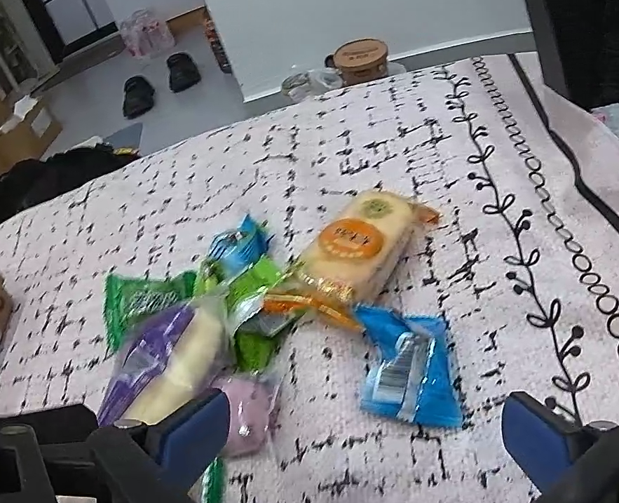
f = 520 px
The depth at point 62,137 is 2.01 m.
The depth at point 339,443 is 0.21 m.
The depth at point 313,414 is 0.23 m.
The depth at point 563,318 is 0.21 m.
